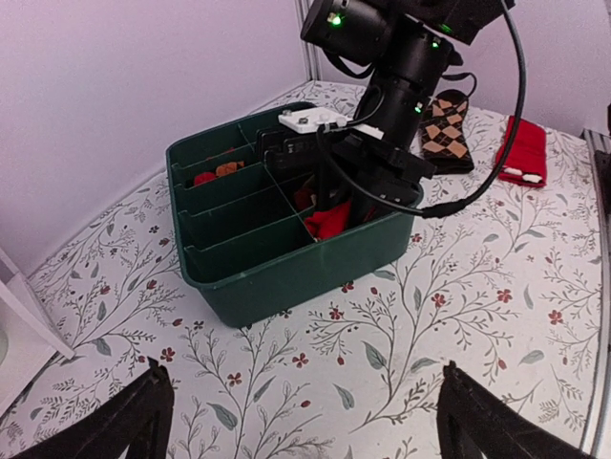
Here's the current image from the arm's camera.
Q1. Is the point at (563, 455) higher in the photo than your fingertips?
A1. No

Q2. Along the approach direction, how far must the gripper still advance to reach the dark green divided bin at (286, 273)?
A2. About 0.166 m

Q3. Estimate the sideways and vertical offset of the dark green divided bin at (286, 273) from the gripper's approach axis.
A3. Left: 0.014 m, then down: 0.066 m

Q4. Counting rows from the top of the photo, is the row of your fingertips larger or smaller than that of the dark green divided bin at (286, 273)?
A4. Larger

